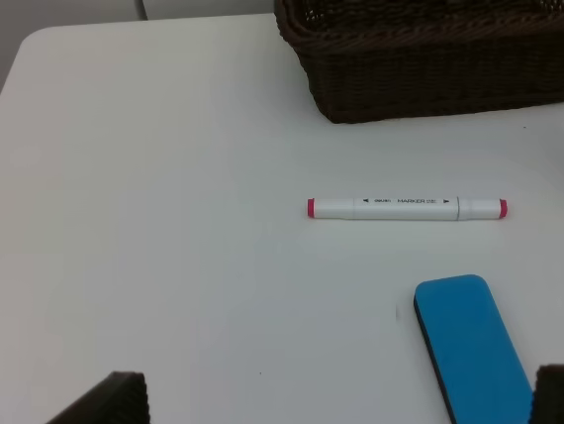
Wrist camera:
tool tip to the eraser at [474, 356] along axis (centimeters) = 21.1
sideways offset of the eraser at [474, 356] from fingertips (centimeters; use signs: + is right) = 9.2
